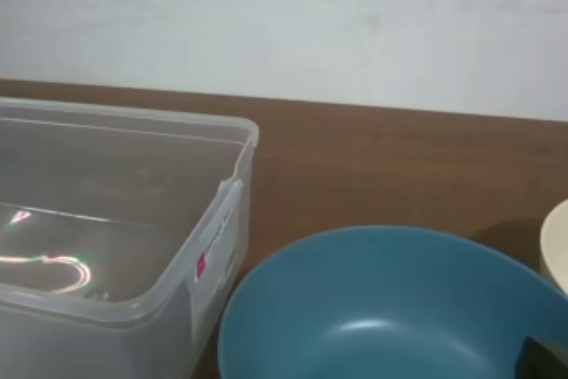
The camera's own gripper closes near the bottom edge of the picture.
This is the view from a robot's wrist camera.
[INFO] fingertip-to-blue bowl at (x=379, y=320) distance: 24.0 cm
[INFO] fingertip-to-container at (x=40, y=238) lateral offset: Left 15.3 cm
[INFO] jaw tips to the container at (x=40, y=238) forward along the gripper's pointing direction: 29.2 cm
